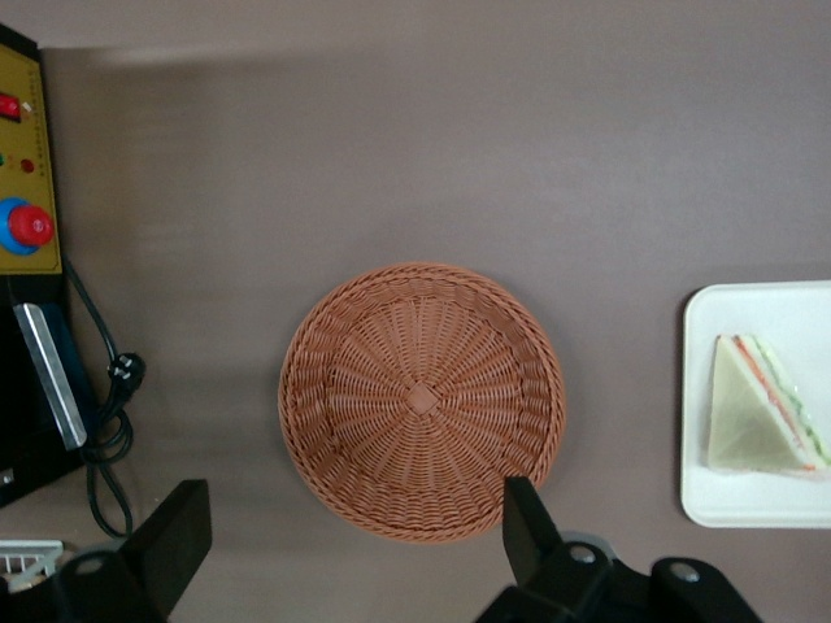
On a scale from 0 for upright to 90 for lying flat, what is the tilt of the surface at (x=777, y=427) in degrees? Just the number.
83
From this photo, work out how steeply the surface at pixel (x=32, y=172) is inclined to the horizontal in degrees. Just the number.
90
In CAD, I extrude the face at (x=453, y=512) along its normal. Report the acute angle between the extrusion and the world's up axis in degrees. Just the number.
51
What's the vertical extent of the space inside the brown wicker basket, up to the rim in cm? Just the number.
4.5
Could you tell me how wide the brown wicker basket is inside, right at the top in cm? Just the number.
27.5
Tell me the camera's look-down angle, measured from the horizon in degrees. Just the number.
83
